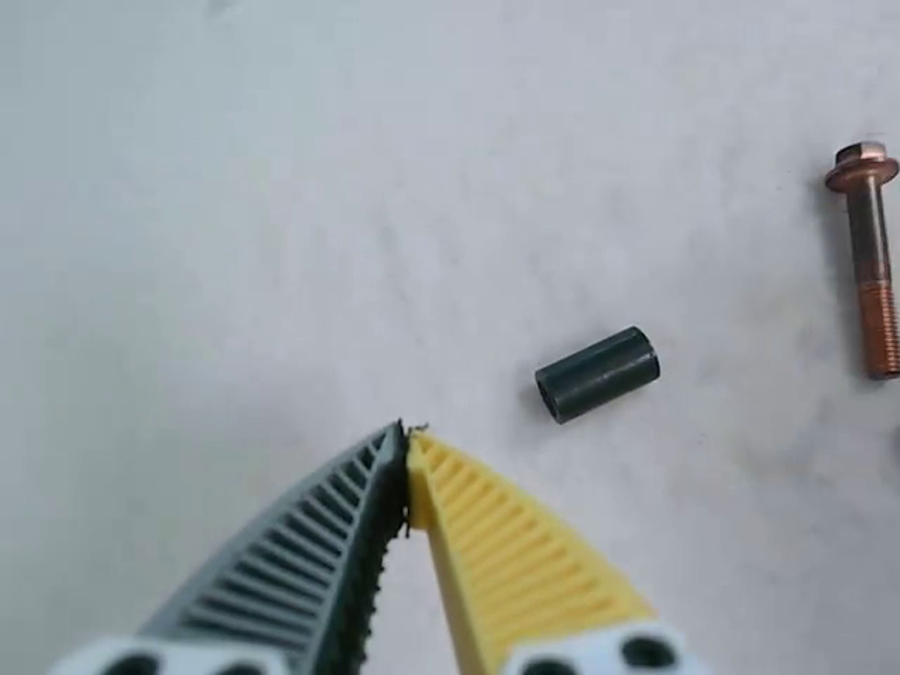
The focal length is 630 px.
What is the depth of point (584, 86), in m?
0.247
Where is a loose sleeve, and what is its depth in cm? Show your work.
Location: (598, 376)
Endpoints: (543, 400), (653, 348)
Apparent size = √((653 - 543)² + (400 - 348)²) = 122 px
Actual size ≈ 3.7 cm
Distance from the camera = focal length · actual size / apparent size = 630 · 3.7 / 122 = 19.1 cm
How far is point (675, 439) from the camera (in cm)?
19.7
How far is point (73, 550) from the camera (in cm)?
20.4
